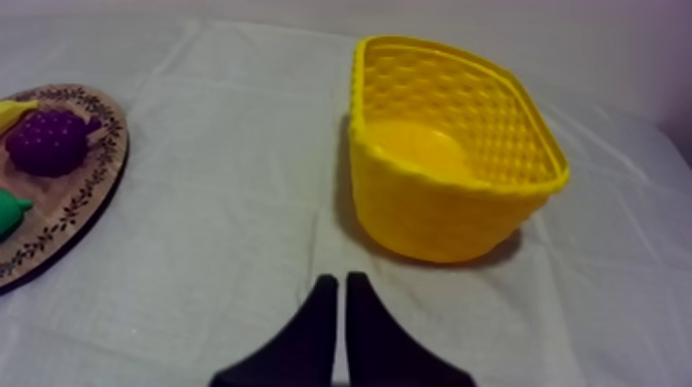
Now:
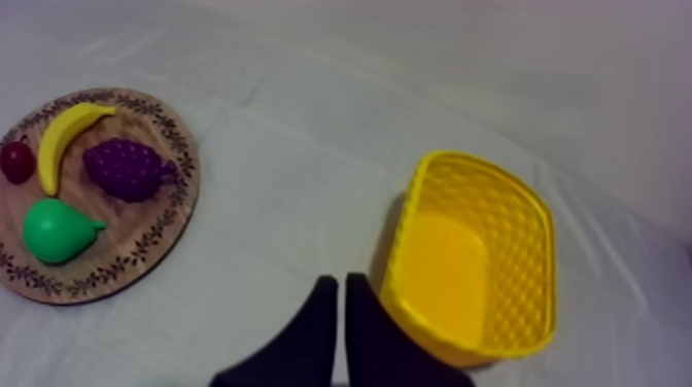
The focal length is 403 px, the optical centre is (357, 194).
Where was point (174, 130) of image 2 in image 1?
[98, 103]
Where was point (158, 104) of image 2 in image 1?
[79, 88]
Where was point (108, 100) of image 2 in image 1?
[30, 98]
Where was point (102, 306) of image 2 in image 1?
[33, 285]
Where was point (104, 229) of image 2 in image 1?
[31, 207]
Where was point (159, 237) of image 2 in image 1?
[89, 196]
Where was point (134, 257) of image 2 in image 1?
[63, 223]
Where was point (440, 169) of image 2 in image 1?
[379, 60]
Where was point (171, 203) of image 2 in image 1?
[100, 163]
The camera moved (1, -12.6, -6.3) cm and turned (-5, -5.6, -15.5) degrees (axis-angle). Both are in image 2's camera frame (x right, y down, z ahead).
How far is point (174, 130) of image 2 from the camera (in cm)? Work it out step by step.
In image 1: (98, 103)
Lens distortion: too large to triangulate
Depth by eye ≈ 45.1 cm
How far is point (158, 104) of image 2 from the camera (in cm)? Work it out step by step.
In image 1: (79, 88)
Lens distortion: too large to triangulate
Depth by eye ≈ 46.4 cm
